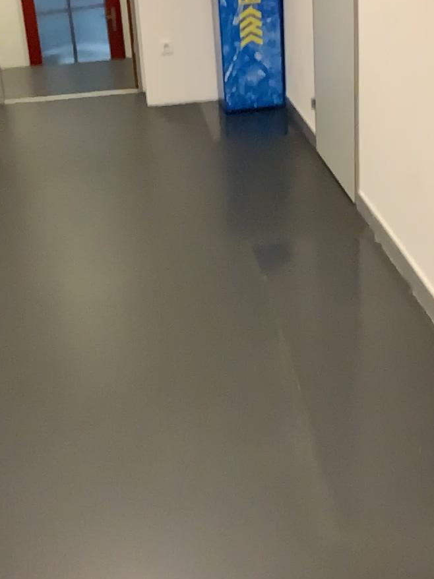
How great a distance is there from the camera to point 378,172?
413cm

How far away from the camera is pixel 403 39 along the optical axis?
3.62 metres

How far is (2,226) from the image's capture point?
182 inches

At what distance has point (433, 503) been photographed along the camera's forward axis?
8.18 ft

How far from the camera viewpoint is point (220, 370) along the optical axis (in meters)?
3.21

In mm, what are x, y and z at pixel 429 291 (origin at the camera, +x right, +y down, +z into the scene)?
(705, 7, 3528)

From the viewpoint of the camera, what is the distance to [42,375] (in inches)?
128

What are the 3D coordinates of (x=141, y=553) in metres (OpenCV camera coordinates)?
(-0.17, 0.60, 2.39)

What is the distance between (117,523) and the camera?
8.20 ft

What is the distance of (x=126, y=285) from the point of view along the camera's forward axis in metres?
3.89

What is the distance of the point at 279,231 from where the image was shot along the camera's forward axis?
439 centimetres

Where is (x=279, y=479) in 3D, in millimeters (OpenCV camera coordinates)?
(159, 478, 2639)
